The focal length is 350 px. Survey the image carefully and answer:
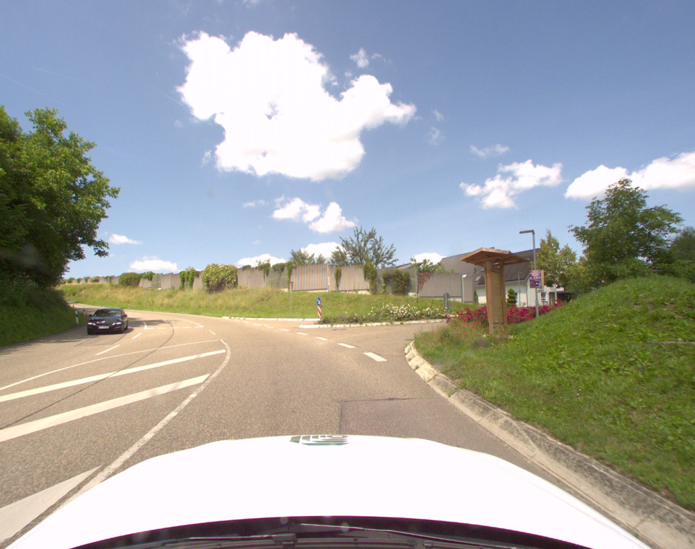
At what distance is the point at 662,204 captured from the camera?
22.2 meters

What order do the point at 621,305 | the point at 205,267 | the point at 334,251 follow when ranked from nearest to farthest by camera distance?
the point at 621,305, the point at 334,251, the point at 205,267

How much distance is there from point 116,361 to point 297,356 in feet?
17.5

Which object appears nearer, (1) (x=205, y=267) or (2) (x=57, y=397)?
(2) (x=57, y=397)

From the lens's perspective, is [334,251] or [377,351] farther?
[334,251]

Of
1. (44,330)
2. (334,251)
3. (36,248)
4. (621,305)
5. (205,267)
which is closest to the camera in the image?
(621,305)

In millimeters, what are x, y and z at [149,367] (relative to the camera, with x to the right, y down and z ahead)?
(-5119, 2347, 8481)

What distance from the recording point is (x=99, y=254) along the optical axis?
84.3ft

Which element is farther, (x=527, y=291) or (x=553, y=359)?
(x=527, y=291)

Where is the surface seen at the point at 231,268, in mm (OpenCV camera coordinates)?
(-17689, -798, 51784)

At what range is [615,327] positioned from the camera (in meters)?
6.77

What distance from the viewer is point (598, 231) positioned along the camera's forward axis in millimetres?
20646

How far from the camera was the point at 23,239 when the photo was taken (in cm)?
1794

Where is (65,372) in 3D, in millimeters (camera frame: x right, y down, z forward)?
(-7044, 2381, 7970)

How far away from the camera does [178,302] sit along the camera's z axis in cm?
5613

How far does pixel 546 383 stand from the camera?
17.1ft

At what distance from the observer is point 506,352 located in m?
7.79

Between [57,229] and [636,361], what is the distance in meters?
32.2

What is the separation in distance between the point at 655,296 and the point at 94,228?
28922mm

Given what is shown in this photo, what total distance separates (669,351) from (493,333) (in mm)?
4535

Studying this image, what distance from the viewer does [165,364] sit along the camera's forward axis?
8.83 meters

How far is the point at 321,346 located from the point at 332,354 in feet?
6.16

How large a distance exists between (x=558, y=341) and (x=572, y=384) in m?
2.27
